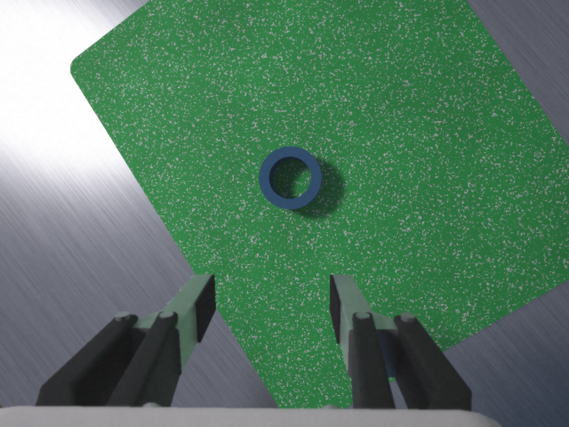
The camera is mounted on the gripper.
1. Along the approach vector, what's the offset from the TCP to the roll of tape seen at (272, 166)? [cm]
12.3
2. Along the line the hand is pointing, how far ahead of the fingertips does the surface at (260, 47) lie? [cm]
15.8
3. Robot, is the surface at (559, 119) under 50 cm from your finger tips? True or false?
True.
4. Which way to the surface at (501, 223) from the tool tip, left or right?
right
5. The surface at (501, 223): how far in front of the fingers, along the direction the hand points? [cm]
11.7
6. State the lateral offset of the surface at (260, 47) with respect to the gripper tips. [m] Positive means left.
+0.018
